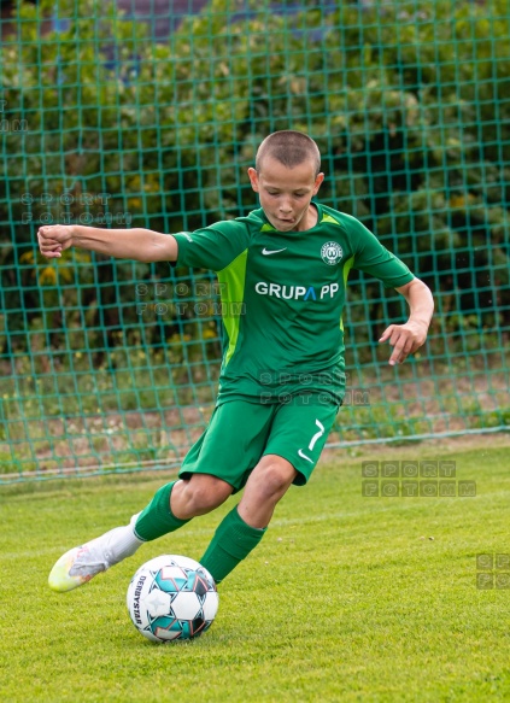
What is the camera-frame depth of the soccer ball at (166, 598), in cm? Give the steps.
Edge pixels: (125, 598), (218, 598)
Physical span parallel to the image plane ~ 31.8 cm
Apparent span = 218 - 125 = 93 px
Focal length ~ 2290 px
Depth = focal length * physical span / apparent span = 2290 * 31.8 / 93 = 783.0 cm
